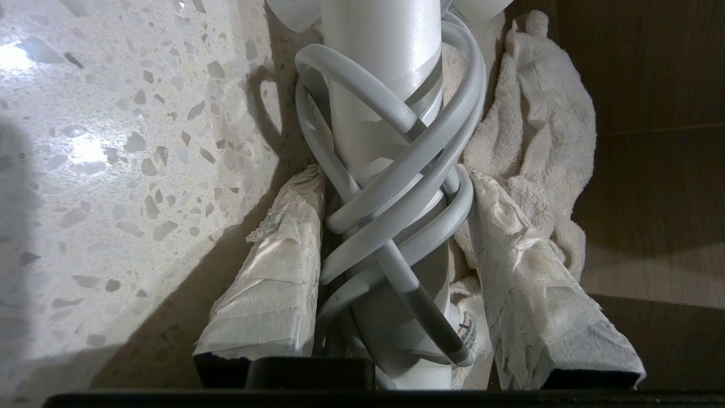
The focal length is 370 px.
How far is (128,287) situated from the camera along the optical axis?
3.04 inches

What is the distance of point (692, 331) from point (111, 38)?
0.456m

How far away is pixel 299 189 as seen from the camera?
0.363ft

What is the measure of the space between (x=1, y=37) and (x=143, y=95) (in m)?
0.023

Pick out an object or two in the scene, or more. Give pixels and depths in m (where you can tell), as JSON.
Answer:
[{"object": "hair dryer", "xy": [385, 102], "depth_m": 0.094}, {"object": "grey cord", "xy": [396, 192]}, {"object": "crumpled cream towel", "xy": [544, 130], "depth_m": 0.294}, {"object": "speckled stone countertop", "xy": [124, 141], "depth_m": 0.077}]

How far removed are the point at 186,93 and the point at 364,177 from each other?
0.054 meters

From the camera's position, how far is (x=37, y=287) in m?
0.065

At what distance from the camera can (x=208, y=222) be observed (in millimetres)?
94

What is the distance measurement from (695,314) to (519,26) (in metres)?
0.308

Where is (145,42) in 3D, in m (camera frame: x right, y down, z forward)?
(-0.050, -0.037, 0.082)

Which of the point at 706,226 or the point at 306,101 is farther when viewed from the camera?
the point at 706,226

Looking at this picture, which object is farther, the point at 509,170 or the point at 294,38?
the point at 509,170

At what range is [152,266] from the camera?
3.21 inches

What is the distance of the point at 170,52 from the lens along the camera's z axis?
0.284 feet

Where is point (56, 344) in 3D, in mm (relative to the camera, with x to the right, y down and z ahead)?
(-57, 26, 67)

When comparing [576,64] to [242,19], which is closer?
[242,19]

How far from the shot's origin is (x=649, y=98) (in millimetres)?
444

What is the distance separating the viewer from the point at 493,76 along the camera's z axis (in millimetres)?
326
